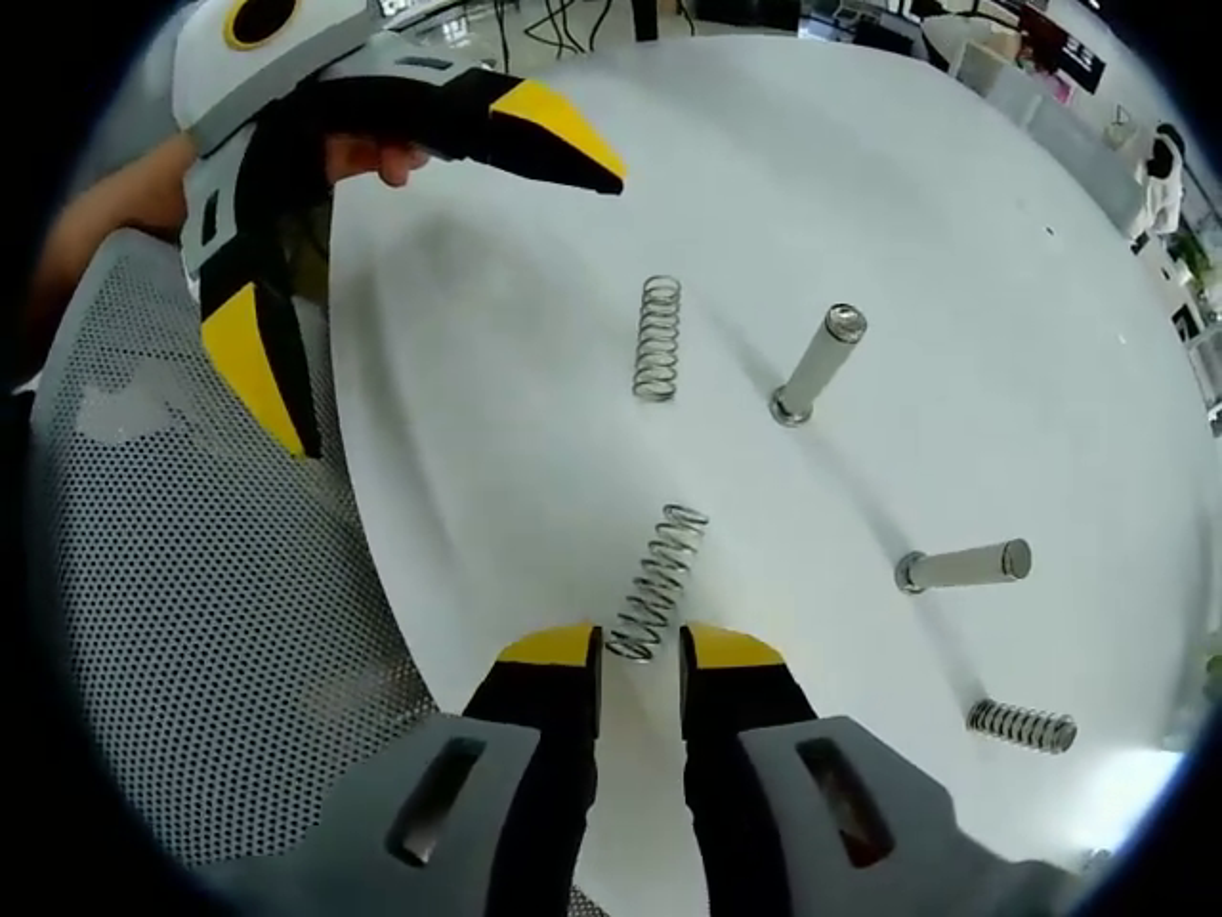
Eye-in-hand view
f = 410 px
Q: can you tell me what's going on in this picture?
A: a fisheye view shows two black and yellow grippers over a white table with metal springs and upright posts, with a person's hand at the left and a room in the background.
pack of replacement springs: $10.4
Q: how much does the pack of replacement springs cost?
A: $10.4
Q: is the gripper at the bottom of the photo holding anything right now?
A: it doesn't look like it's holding anything yet, but its tips are open around the end of a metal spring.
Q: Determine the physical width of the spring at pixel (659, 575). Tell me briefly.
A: The spring at pixel (659, 575) has a width of 1.7 cm.
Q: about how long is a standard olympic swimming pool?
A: 50 metres
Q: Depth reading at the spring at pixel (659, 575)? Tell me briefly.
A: From the viewpoint of this photo, the spring at pixel (659, 575) is 13.1 cm away.
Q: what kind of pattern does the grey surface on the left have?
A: lots of small holes, like mesh
